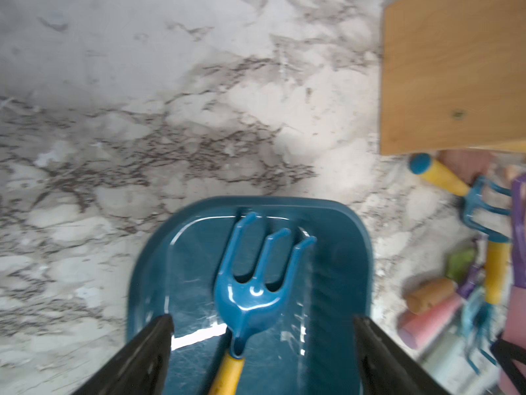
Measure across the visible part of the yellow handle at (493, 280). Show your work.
Actual size ≈ 9.0 cm
Edges: (490, 303), (499, 242)
Size in pixels = sqrt((499 - 490)^2 + (303 - 242)^2) = 62 px
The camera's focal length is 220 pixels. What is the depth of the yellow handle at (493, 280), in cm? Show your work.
Depth = focal length * actual size / size in pixels = 220 * 9.0 / 62 = 31.9 cm
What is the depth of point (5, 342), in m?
0.139
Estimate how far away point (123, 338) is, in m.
0.165
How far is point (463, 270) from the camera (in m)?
0.326
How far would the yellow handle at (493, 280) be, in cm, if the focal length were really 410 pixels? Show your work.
Depth = focal length * actual size / size in pixels = 410 * 9.0 / 62 = 59.5 cm
